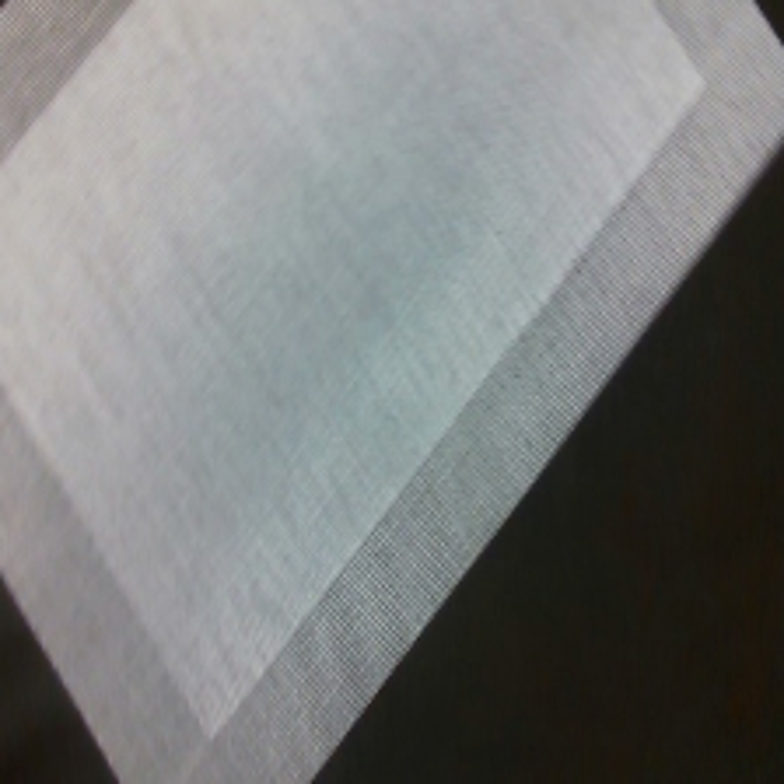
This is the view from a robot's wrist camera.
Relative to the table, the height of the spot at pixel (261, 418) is 0.0 inches.
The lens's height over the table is 17.4 inches.
